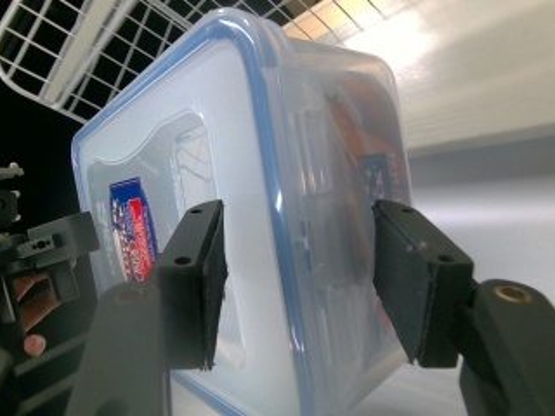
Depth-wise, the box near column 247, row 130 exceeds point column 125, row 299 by 3.0 cm.
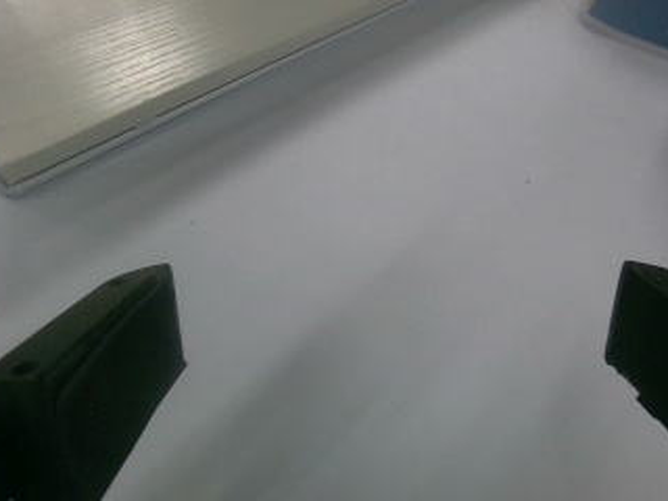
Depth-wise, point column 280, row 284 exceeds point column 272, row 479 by 3.1 cm.
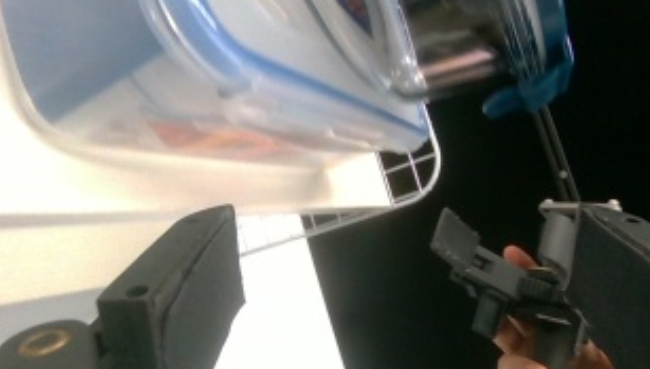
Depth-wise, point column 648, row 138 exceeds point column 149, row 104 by 85.5 cm.
